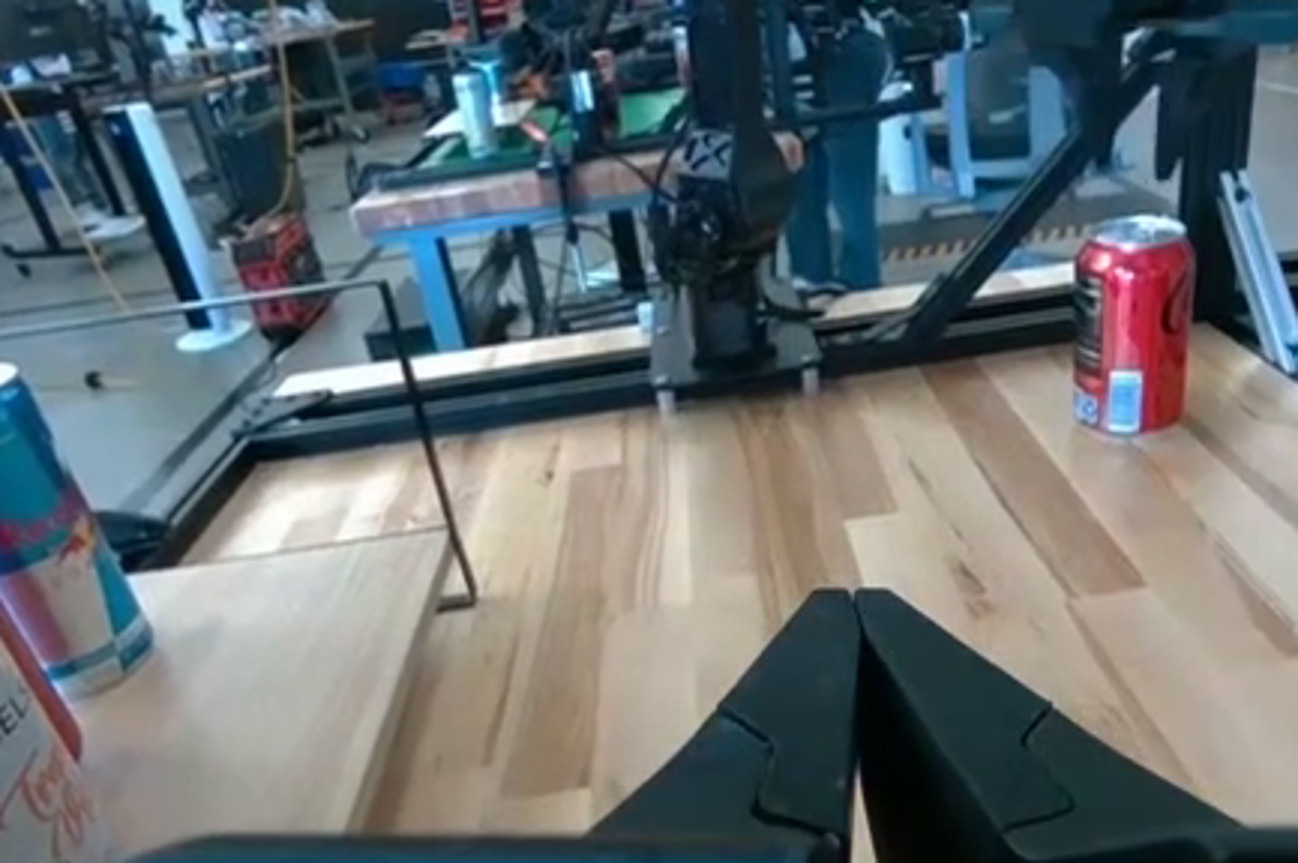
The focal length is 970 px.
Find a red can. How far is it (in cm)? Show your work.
Position in the image: (1137, 253)
Endpoints: (1133, 217), (1133, 432)
Size in the image = 432 − 217 = 215 px
Actual size ≈ 12.6 cm
Distance = focal length × actual size / size in the image = 970 × 12.6 / 215 = 56.8 cm
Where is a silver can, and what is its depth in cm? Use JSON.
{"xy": [472, 82], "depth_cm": 193.1}
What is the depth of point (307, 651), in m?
0.423
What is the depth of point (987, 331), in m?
0.734
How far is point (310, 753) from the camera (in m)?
0.365
